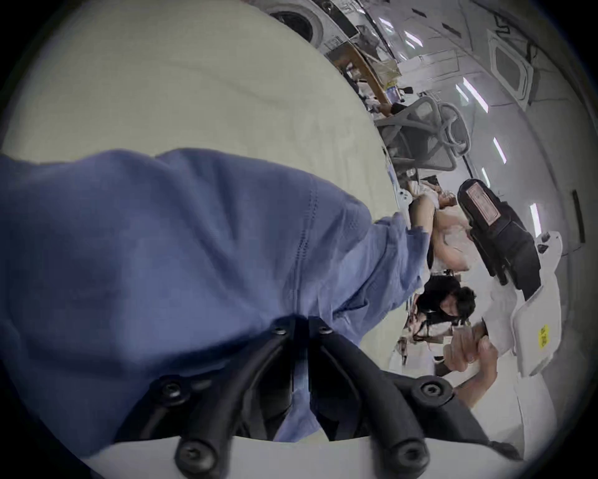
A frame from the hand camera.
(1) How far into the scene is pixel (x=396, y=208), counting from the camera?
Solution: The depth of pixel (x=396, y=208) is 48.5 cm.
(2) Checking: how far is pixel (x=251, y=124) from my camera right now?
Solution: The camera sees pixel (x=251, y=124) at a depth of 11.2 cm.
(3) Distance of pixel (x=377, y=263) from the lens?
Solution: The range from the camera to pixel (x=377, y=263) is 17.5 cm.
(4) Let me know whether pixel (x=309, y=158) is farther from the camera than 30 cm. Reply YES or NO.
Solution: NO
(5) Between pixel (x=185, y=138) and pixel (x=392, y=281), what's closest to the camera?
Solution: From the camera's viewpoint, the closer of pixel (x=185, y=138) and pixel (x=392, y=281) is pixel (x=185, y=138).
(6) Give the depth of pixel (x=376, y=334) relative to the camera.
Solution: Looking through the camera, pixel (x=376, y=334) is about 24.2 cm away.
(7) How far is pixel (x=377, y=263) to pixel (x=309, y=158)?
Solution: The actual distance between pixel (x=377, y=263) and pixel (x=309, y=158) is close to 12.9 cm.
